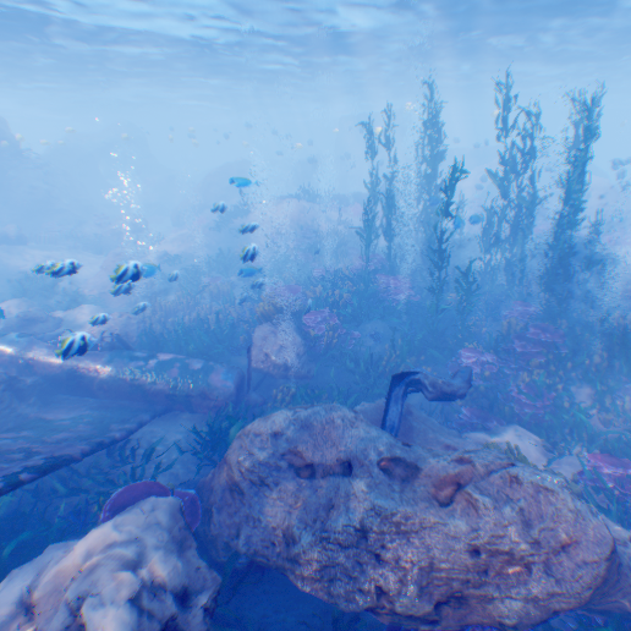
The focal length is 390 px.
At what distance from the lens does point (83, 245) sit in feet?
86.2

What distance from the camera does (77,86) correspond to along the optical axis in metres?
36.4

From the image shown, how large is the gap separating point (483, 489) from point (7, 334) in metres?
12.1

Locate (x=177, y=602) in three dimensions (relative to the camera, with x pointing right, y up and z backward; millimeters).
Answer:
(-1593, -3346, -4757)

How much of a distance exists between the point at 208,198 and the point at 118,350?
27.1 m

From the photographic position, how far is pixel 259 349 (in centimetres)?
1232

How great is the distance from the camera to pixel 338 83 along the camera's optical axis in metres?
37.8

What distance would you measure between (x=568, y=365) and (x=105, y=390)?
1227cm

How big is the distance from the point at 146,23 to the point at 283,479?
2360 cm

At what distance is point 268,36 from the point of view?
22.3 meters

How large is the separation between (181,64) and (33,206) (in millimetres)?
14521

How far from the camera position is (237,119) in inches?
2803

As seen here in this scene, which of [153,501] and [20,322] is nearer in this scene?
[153,501]

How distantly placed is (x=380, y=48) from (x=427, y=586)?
29428mm

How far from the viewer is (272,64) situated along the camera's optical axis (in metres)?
29.2

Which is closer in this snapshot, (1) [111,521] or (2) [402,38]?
(1) [111,521]

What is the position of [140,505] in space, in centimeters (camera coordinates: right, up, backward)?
(-243, -265, -567)

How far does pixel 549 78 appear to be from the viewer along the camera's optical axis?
37.4 metres

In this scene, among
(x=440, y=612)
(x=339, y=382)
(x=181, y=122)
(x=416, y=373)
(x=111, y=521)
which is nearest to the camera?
(x=440, y=612)

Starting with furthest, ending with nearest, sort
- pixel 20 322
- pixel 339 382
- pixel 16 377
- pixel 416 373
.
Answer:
pixel 20 322 → pixel 339 382 → pixel 16 377 → pixel 416 373

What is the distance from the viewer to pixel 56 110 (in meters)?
53.4

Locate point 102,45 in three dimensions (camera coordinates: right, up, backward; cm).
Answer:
(-1279, 1626, -2376)

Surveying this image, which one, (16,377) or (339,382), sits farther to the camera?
(339,382)
